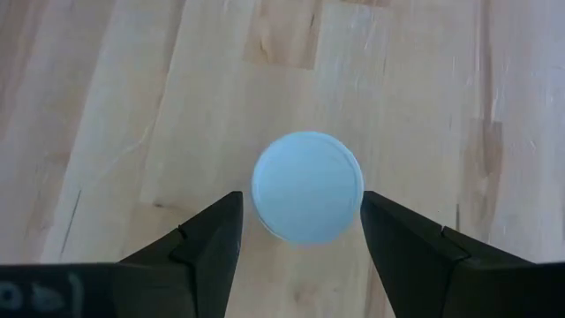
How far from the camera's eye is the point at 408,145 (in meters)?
0.162

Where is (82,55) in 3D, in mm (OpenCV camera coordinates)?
(-125, -64, 179)

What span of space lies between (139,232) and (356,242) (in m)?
0.118

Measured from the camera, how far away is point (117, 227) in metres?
0.158

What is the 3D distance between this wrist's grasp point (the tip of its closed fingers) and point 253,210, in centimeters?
5.6

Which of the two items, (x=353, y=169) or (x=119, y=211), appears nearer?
(x=353, y=169)

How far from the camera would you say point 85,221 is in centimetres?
15.9

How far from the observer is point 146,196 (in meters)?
0.161

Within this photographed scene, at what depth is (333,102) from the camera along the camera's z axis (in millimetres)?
168

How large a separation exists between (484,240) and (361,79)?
0.110m

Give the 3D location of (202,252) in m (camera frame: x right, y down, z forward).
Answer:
(-0.018, 0.022, 0.065)

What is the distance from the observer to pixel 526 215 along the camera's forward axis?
15.2 cm

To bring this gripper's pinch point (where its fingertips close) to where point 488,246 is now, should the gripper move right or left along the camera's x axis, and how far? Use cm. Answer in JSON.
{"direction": "right", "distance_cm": 3.7}

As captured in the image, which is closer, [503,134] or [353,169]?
[353,169]

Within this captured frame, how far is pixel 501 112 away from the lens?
0.163 meters

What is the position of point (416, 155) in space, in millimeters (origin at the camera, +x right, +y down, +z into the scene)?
(76, -1, 161)

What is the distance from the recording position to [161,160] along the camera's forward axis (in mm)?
164

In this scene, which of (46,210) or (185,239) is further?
(46,210)

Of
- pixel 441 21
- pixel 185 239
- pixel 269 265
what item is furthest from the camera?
pixel 441 21

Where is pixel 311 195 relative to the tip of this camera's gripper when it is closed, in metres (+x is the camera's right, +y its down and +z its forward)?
(-0.001, -0.007, -0.020)

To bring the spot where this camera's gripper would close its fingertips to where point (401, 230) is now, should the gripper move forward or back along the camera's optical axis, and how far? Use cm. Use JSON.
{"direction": "back", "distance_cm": 3.2}

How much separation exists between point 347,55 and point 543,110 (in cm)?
11.6

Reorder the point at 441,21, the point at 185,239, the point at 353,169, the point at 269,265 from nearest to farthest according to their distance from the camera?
the point at 185,239 < the point at 353,169 < the point at 269,265 < the point at 441,21

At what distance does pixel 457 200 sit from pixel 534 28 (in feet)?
0.384

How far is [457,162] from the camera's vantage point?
0.159 metres

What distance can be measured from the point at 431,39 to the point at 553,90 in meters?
0.074

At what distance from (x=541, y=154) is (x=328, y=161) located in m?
0.147
